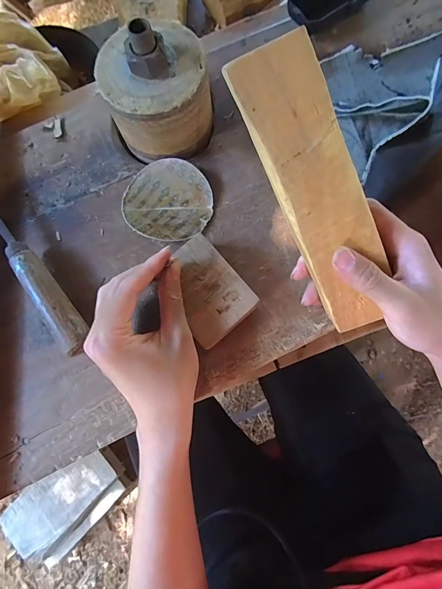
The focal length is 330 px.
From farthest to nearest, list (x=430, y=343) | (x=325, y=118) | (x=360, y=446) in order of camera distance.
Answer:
(x=360, y=446)
(x=430, y=343)
(x=325, y=118)

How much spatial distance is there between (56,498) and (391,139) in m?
1.136

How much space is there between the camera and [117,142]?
14.45 inches

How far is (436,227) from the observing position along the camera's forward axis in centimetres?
33.7

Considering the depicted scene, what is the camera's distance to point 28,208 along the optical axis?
0.358 meters

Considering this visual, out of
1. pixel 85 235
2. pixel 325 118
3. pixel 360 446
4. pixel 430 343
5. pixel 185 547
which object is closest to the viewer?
pixel 325 118

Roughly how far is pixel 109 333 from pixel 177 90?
217 mm

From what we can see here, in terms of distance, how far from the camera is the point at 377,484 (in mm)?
437

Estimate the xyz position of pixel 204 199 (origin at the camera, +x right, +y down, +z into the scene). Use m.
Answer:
(-0.017, -0.097, 0.343)

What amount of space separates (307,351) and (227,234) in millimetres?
177

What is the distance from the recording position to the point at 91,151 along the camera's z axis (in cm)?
36.7

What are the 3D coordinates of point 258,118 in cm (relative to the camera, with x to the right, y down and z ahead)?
(2.3, -11.0, 20.9)

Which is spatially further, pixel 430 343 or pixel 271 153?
pixel 430 343

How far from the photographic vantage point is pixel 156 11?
18.68 inches

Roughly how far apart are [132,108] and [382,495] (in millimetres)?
526

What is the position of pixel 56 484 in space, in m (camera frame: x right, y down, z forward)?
(-0.469, 0.541, 0.951)

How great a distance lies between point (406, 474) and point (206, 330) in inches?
13.89

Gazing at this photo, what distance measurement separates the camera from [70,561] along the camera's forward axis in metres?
1.002

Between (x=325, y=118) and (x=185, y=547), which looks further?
(x=185, y=547)

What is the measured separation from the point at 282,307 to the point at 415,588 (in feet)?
0.962

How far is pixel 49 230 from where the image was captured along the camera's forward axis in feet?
1.143

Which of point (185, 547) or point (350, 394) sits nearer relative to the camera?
point (185, 547)

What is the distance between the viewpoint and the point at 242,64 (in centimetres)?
19.8
